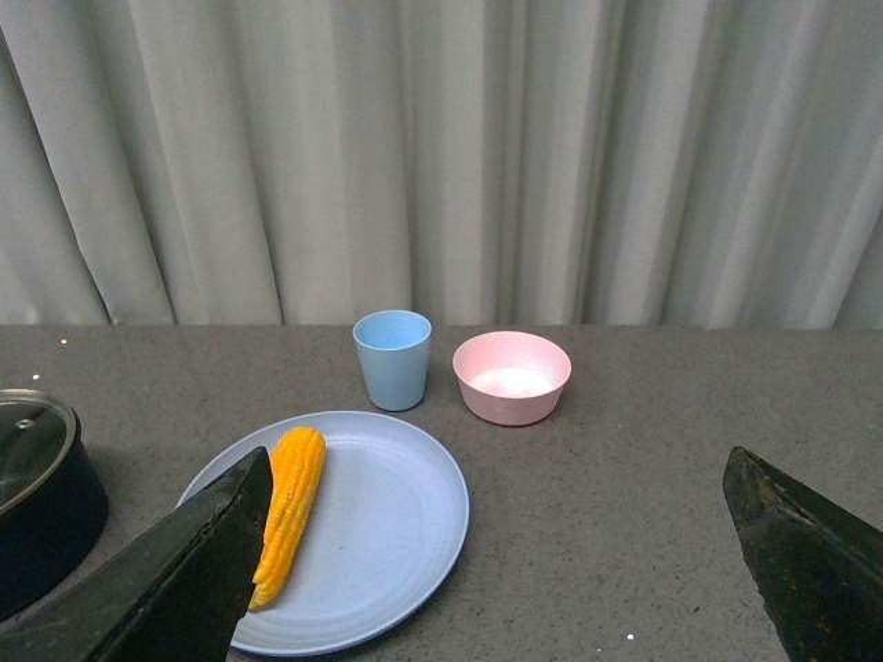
(1) How far does the hand have to reach forward to get level with the plate @ (384,534)? Give it in cm. Number only.
Solution: 21.4
(2) From the wrist camera, does the plate @ (384,534) show up left or right of the gripper?
Solution: left
(3) Work out whether, in its camera frame, the gripper shifts up or down to point straight at the plate @ (384,534).
Solution: down
